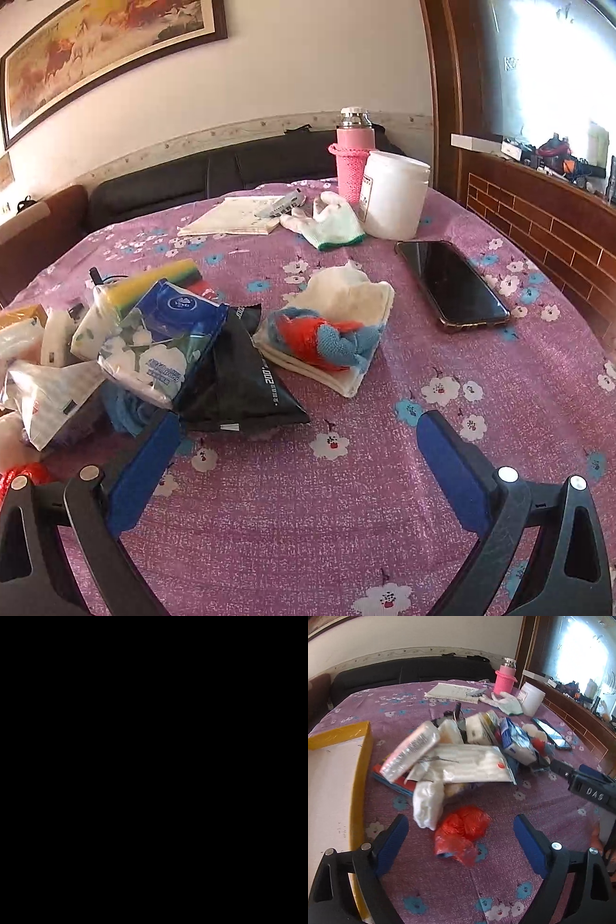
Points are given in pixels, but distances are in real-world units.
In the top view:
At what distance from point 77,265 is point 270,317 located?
1.725 feet

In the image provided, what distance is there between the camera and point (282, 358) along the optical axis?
20.4cm

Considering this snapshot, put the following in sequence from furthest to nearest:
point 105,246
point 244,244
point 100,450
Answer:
point 105,246
point 244,244
point 100,450

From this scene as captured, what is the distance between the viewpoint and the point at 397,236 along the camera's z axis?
1.175ft

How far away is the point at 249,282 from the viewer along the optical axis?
1.026ft

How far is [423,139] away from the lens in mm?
1513

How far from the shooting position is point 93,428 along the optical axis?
0.493 ft

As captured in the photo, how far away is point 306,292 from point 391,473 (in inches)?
6.31

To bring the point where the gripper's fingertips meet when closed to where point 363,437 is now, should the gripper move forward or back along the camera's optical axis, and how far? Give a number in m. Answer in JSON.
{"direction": "forward", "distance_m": 0.030}

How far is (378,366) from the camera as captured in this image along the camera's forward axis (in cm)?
20.2

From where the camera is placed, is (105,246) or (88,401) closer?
(88,401)

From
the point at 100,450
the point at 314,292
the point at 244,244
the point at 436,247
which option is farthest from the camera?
the point at 244,244

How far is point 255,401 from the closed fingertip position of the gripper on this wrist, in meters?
0.032

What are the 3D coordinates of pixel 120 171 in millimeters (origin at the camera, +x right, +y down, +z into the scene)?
(-1200, -917, 1445)

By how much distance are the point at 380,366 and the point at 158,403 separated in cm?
14.8

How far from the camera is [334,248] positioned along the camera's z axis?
0.348 metres

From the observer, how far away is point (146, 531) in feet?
0.350

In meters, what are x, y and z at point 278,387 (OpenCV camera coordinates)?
(-0.016, 0.045, 0.159)

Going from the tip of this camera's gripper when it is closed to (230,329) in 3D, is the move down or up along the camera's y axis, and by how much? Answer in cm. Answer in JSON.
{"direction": "up", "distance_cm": 3.0}

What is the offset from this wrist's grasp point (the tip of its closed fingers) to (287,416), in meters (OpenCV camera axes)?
(-0.008, 0.013, 0.021)

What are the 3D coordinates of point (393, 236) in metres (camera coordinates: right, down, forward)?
(0.110, -0.094, 0.359)

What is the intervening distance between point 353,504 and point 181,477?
10.0 centimetres

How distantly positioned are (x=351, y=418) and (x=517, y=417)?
0.117m

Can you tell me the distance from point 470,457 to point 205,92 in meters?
1.892

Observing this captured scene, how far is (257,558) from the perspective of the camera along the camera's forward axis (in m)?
0.100

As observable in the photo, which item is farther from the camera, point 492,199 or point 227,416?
point 492,199

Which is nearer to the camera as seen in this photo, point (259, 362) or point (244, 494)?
point (244, 494)
